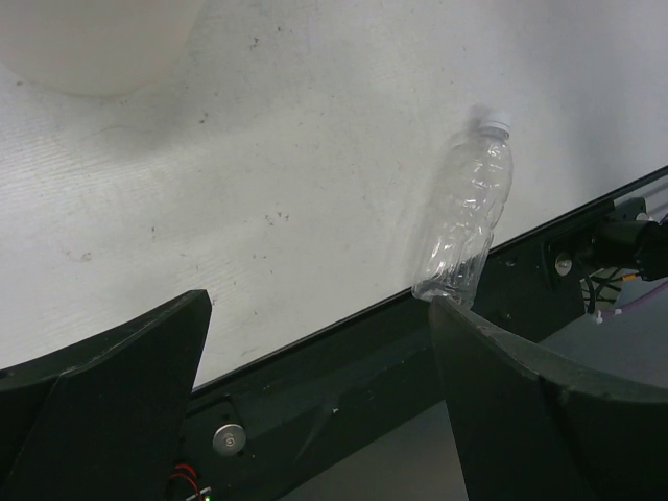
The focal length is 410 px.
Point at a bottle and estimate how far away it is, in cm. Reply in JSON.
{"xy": [467, 208], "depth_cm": 41.9}
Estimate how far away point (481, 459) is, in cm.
9.9
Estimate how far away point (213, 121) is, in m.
0.343
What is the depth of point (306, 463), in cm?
40.8
